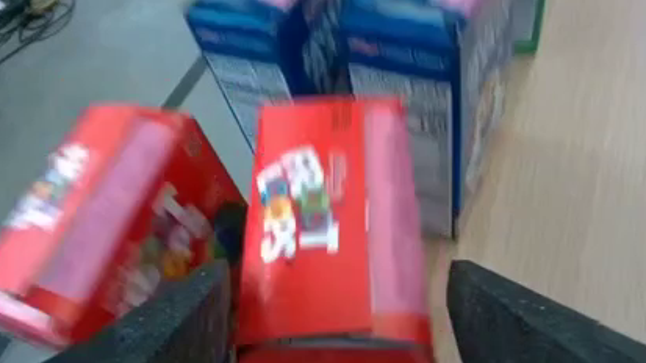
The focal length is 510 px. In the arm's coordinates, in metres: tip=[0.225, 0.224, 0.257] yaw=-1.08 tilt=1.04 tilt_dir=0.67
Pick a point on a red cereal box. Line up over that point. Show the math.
Red cereal box: pixel (337, 360)
Going straight down, the gripper lands at: (340, 280)
Offset right in the picture ≈ -0.001 m
Offset up in the picture ≈ -0.019 m
Picture right, in the arm's axes = (cos(yaw), sin(yaw)) = (cos(-1.08), sin(-1.08)) = (0.471, -0.882)
Picture up, in the arm's axes = (-sin(yaw), cos(yaw)) = (0.882, 0.471)
Move = offset right × picture right + offset up × picture up = -0.001 × (0.471, -0.882) + (-0.019) × (0.882, 0.471) = (-0.017, -0.008) m
Goal = tip + move = (0.225, 0.224) + (-0.017, -0.008) = (0.208, 0.216) m
Length of the move = √((-0.017)² + (-0.008)²) = 0.019 m
Lined up before the move (within 0.02 m)? 0.019 < 0.02, so yes
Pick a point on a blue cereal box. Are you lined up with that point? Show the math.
Blue cereal box: pixel (263, 13)
Going straight down, the gripper lands at: (340, 280)
Offset right in the picture ≈ -0.019 m
Offset up in the picture ≈ 0.098 m
Picture right, in the arm's axes = (cos(yaw), sin(yaw)) = (cos(-1.08), sin(-1.08)) = (0.471, -0.882)
Picture up, in the arm's axes = (-sin(yaw), cos(yaw)) = (0.882, 0.471)
Move = offset right × picture right + offset up × picture up = -0.019 × (0.471, -0.882) + 0.098 × (0.882, 0.471) = (0.077, 0.063) m
Goal = tip + move = (0.225, 0.224) + (0.077, 0.063) = (0.302, 0.287) m
Length of the move = √(0.077² + 0.063²) = 0.099 m
Lined up (within 0.02 m)? 0.099 ≥ 0.02, so no
